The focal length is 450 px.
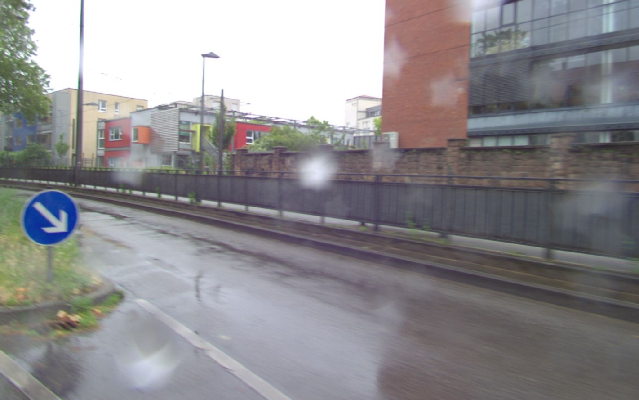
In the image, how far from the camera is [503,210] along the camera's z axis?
631 cm

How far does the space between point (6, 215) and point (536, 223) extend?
338 inches

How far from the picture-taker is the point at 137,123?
44844 millimetres

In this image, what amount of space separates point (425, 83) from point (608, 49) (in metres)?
8.73

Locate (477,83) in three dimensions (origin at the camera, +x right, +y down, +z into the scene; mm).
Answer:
(8213, -5939, 23859)

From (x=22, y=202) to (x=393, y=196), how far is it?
298 inches

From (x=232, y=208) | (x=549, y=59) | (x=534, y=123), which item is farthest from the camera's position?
(x=549, y=59)

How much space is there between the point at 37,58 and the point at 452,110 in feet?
126

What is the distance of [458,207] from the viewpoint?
6.87 meters

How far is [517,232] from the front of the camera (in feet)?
20.6

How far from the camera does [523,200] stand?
20.1 ft

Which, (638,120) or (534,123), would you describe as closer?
(638,120)

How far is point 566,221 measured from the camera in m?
5.78

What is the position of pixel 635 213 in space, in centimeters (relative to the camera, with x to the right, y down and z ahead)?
(341, 13, 518)

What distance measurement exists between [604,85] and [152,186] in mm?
19560

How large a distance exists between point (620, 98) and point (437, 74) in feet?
28.7

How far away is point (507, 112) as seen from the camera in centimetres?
2307

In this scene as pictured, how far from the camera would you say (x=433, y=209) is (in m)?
7.17

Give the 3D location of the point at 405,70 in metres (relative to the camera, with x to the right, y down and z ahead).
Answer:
(5.14, -7.54, 27.01)

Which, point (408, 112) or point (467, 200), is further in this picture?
point (408, 112)

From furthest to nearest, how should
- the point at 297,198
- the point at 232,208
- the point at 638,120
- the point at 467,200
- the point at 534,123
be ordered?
the point at 534,123 > the point at 638,120 > the point at 232,208 > the point at 297,198 > the point at 467,200

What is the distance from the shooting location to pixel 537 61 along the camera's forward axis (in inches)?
935

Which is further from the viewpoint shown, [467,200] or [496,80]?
[496,80]
